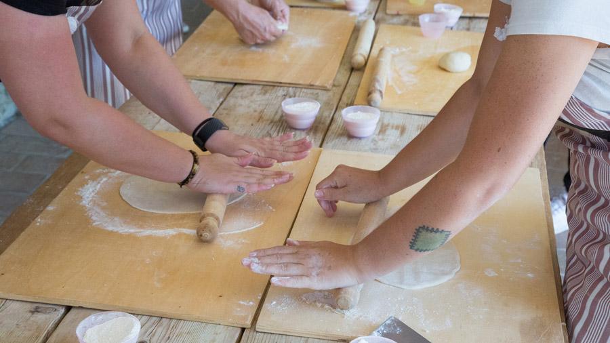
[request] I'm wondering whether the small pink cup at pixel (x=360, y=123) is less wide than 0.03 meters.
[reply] no
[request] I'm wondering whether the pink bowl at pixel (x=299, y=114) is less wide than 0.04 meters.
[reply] no
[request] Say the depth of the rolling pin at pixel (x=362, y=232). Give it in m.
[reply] 1.68
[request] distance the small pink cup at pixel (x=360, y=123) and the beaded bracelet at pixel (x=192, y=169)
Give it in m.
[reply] 0.41
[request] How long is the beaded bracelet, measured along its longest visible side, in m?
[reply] 0.07
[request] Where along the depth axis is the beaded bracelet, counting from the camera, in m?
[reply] 1.78
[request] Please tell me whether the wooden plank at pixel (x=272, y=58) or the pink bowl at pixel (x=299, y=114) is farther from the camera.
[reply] wooden plank
